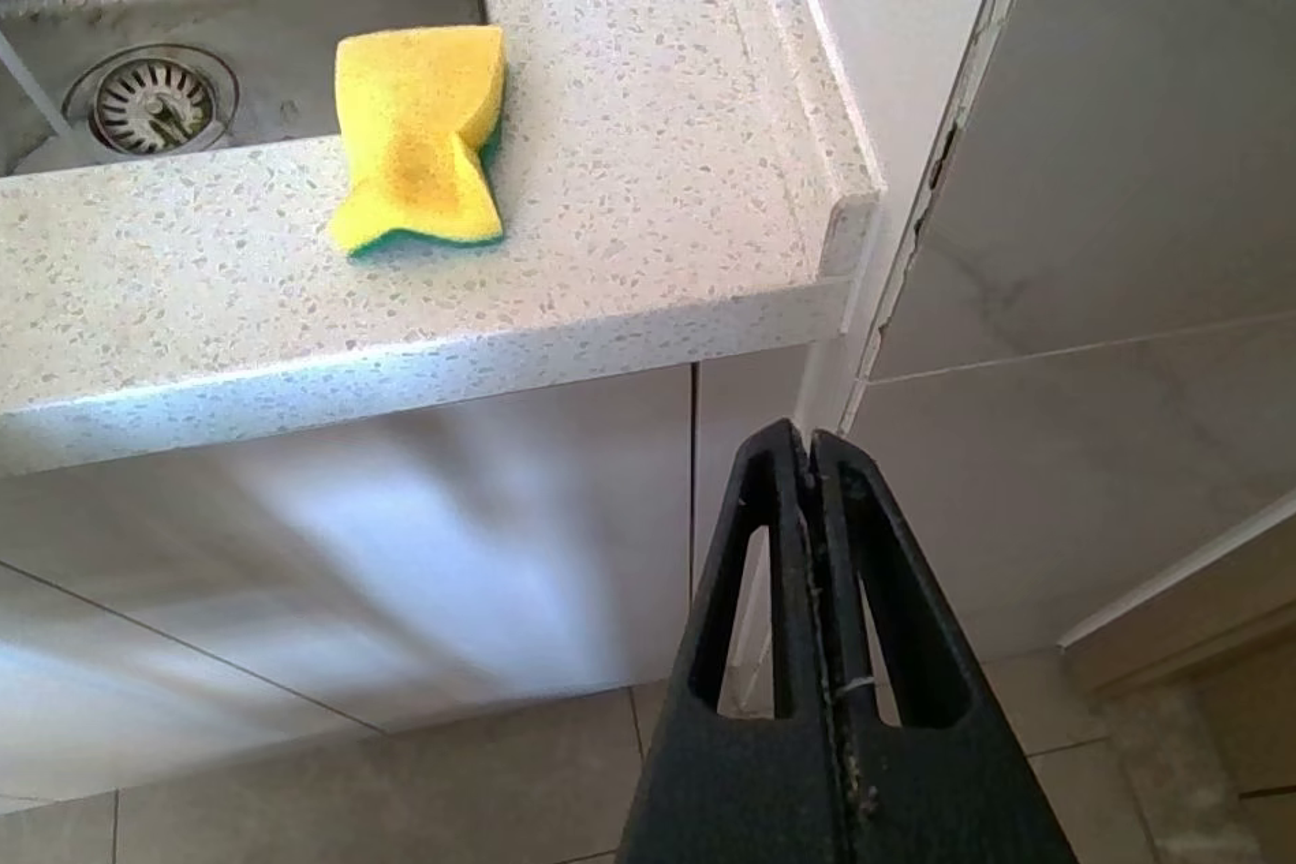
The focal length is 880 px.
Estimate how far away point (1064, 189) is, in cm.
27.0
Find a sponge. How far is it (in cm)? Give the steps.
Pixel: (417, 137)
Opposite edges: (340, 138), (494, 142)
Apparent size = sqrt((494 - 340)**2 + (142 - 138)**2) = 154 px
Physical size ~ 5.5 cm
Distance from the camera = focal length * physical size / apparent size = 880 * 5.5 / 154 = 31.4 cm
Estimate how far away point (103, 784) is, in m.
1.063
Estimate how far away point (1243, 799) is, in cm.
109.9
